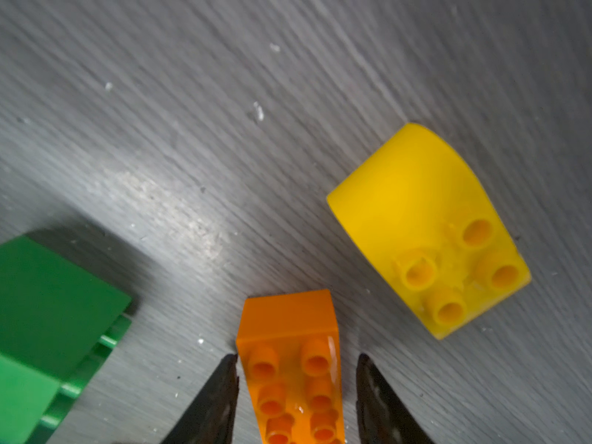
Q1. Along the gripper frame's vertical axis, how far is the orange brick near (288,335) from where the gripper points in millimeters?
A1. up: 26mm

Q2. how far sideways is the orange brick near (288,335) from the tool tip
I need it in millimeters.
A2. left: 4mm

